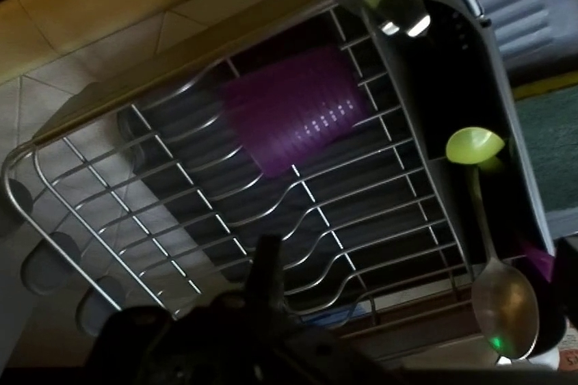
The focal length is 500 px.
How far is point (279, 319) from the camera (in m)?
0.11
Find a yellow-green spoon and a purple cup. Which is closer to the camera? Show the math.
Yellow-green spoon: at (474, 145), depth ~ 29.1 cm
Purple cup: at (296, 113), depth ~ 33.2 cm
Comparison: 29.1 < 33.2
Answer: yellow-green spoon
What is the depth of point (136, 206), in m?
0.48
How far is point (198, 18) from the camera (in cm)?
40.7
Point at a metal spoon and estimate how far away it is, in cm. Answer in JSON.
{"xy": [505, 307], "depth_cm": 33.5}
